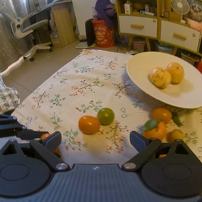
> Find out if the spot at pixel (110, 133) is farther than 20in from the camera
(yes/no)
no
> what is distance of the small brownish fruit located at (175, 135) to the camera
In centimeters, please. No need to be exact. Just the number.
15
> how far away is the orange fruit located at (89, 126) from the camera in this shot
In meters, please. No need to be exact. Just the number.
0.18
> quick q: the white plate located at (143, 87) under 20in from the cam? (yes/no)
yes
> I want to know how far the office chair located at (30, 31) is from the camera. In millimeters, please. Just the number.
1119
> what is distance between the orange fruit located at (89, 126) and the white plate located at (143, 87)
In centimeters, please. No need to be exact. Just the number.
12
